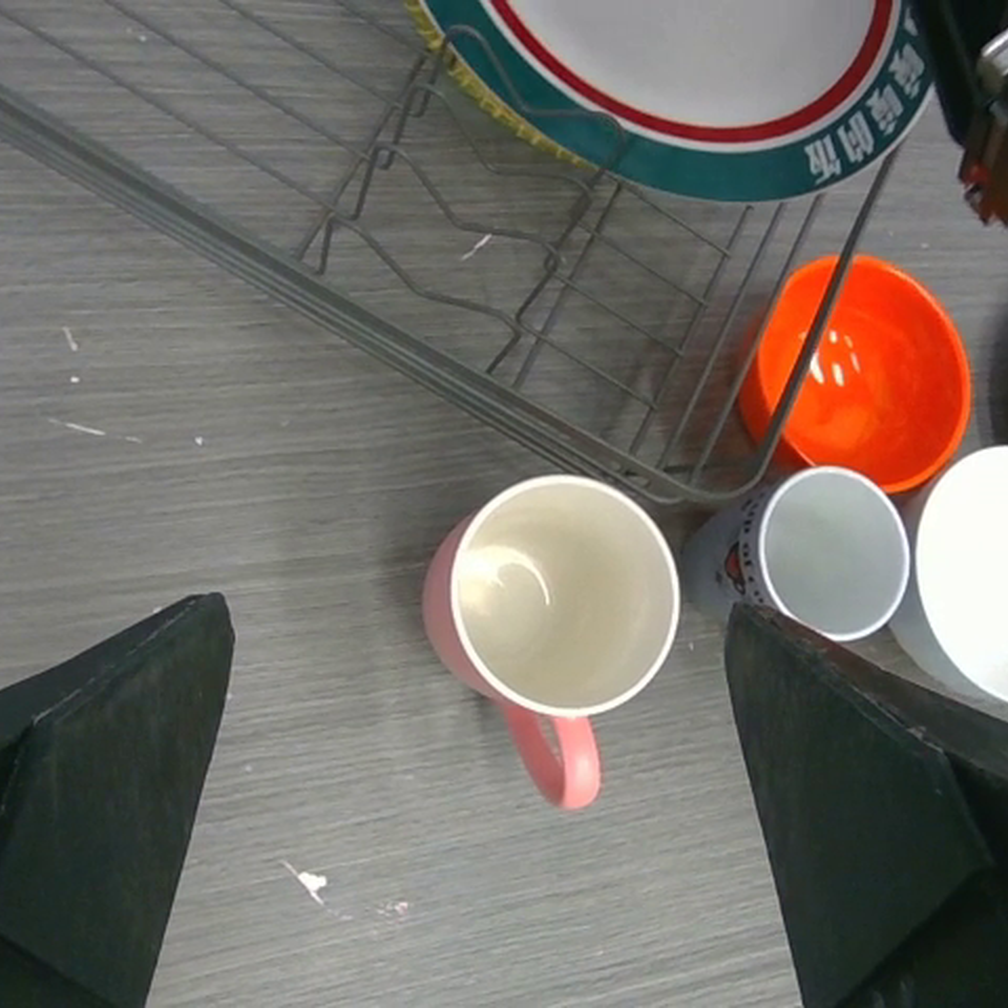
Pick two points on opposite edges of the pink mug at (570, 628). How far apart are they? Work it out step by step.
True size ≈ 8.3 cm
Edges: (484, 694), (671, 552)
Size in the image = √((671 − 484)² + (694 − 552)²) = 235 px
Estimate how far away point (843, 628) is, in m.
0.353
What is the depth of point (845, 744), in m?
0.100
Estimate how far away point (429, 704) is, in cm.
39.2
